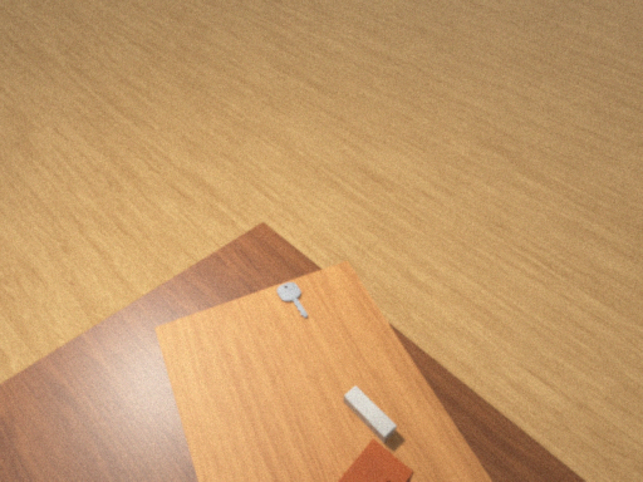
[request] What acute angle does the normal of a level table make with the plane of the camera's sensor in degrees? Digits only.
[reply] 47
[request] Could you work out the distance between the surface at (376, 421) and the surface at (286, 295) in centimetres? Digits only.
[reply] 19.8
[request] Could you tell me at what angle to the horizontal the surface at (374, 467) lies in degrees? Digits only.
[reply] 0
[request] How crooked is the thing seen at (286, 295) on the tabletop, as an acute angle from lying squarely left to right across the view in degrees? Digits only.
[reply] 60
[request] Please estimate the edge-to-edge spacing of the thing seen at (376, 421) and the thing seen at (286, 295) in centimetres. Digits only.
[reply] 11.3
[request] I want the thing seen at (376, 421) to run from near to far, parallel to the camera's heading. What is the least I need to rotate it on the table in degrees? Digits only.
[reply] 42
